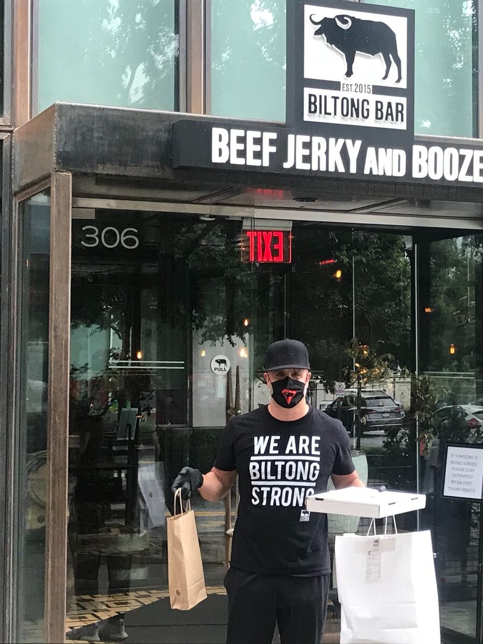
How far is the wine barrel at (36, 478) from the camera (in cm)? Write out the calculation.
Endpoints: (42, 450), (41, 507)
True size ≈ 27.9 cm
Apparent size = √((42 − 41)² + (507 − 450)²) = 57 px
Focal length ≈ 1040 px
Depth = focal length × true size ÷ apparent size = 1040 × 27.9 ÷ 57 = 509.1 cm
